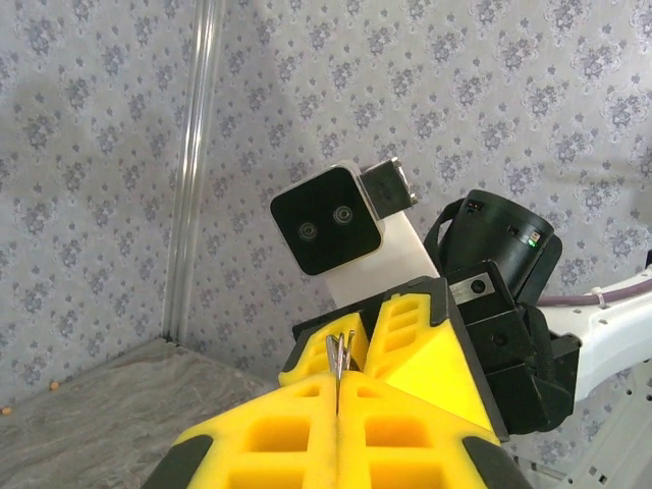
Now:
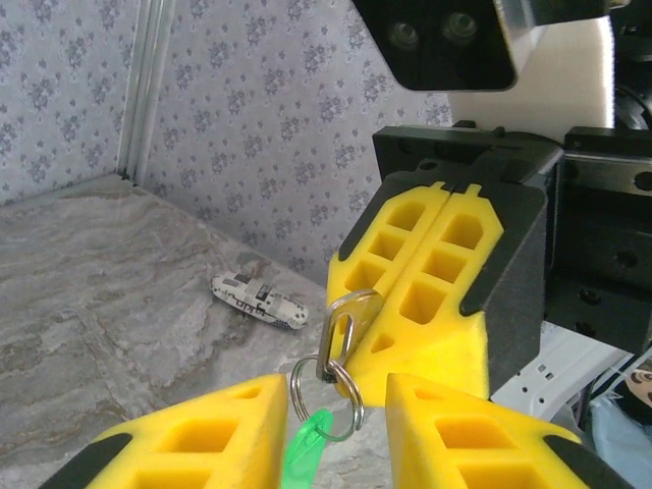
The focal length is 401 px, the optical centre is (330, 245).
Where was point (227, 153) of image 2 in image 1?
[256, 303]
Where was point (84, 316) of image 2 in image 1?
[128, 481]
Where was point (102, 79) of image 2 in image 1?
[147, 260]
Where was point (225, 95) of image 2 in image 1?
[249, 253]
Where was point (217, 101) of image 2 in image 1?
[242, 259]
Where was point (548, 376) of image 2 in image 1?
[602, 479]
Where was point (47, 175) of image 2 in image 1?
[101, 349]
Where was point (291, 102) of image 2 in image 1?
hidden
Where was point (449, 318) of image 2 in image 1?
moved
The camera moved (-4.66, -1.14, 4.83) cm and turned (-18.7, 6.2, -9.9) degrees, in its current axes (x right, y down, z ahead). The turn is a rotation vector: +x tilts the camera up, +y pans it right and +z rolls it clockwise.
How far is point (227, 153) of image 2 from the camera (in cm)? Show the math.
In image 1: (256, 303)
Lens distortion: small
Without the rotation = (256, 303) rotated by (18.7, -6.2, 9.9) degrees = (211, 153)
Shift in x = 211 - 227 = -16 px
Pixels from centre = 211 - 330 = -119 px
Depth = (focal length * move right - pixels from centre * move ahead) / shift = (401 * (-4.66) - (-119) * 4.83) / (-16) = (-1868.66 - (-574.77)) / (-16) = -1293.89 / (-16) = 80.9 cm
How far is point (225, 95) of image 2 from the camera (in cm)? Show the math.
In image 1: (249, 253)
Lens distortion: small
Without the rotation = (249, 253) rotated by (18.7, -6.2, 9.9) degrees = (208, 97)
Shift in x = 208 - 225 = -17 px
Pixels from centre = 208 - 330 = -122 px
Depth = (focal length * move right - pixels from centre * move ahead) / shift = (401 * (-4.66) - (-122) * 4.83) / (-17) = (-1868.66 - (-589.26)) / (-17) = -1279.4 / (-17) = 75.3 cm
